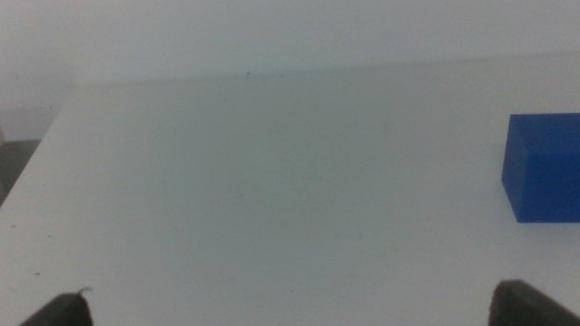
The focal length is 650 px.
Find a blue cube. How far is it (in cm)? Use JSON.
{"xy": [556, 166], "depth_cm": 38.6}
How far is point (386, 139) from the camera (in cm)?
51.1
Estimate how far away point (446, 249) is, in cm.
39.5
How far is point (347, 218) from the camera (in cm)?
43.0
